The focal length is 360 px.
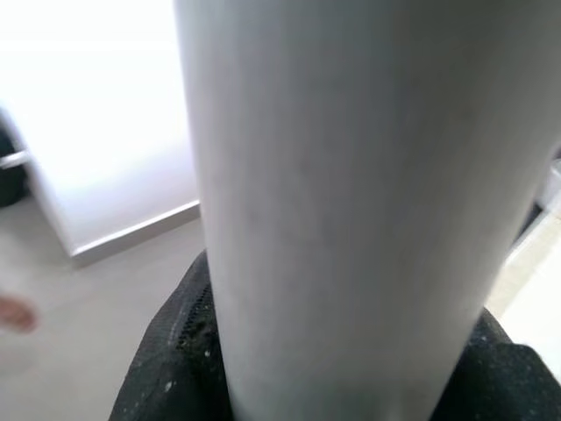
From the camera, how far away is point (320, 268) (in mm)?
51

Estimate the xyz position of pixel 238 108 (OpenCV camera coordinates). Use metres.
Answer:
(-0.006, -0.014, 0.047)

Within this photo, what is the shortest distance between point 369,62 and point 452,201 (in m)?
0.021

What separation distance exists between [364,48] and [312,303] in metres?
0.036

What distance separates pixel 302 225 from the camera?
0.163ft

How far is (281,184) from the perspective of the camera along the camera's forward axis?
0.048 m

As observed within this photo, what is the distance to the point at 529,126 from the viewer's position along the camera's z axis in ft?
0.143

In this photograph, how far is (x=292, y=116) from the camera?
0.045 meters

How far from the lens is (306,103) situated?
1.72 inches

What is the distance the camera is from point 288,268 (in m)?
0.053

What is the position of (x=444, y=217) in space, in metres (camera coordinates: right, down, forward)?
(0.022, 0.001, 0.048)

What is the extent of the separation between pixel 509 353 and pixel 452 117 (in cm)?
4.6

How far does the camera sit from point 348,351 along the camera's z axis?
57mm

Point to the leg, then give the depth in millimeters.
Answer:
[350,192], 47 millimeters
